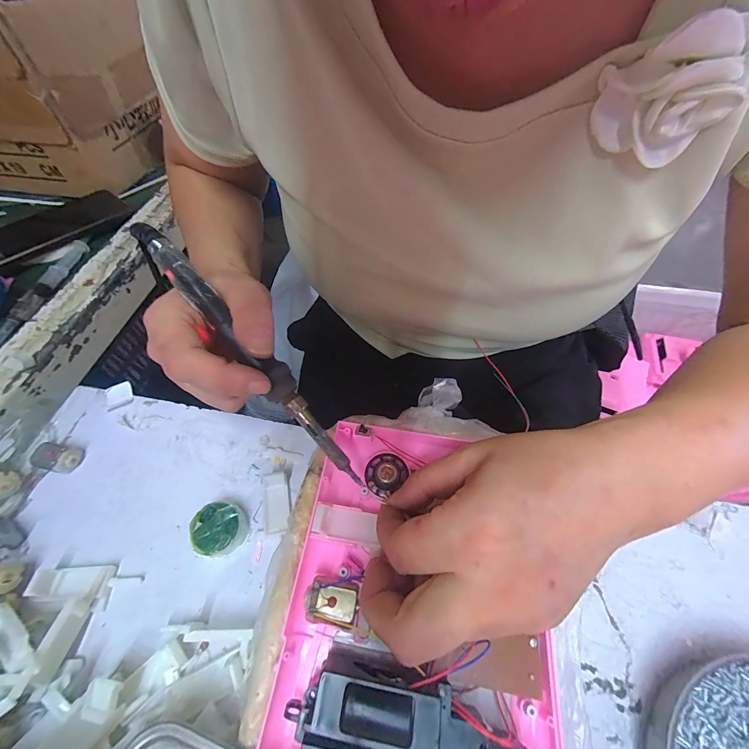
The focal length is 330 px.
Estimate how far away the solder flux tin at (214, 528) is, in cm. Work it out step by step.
Opposite edges: (188, 527), (248, 527)
Real span across the line of sight ≈ 4.0 cm
Span in the image = 248 - 188 = 60 px
Depth = focal length × real span / span in the image = 330 × 4.0 / 60 = 22.0 cm
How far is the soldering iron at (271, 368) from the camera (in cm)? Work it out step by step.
Opposite edges: (129, 229), (364, 484)
Real span across the line of sight ≈ 19.4 cm
Span in the image = √((364 - 129)² + (484 - 229)²) = 347 px
Depth = focal length × real span / span in the image = 330 × 19.4 / 347 = 18.4 cm
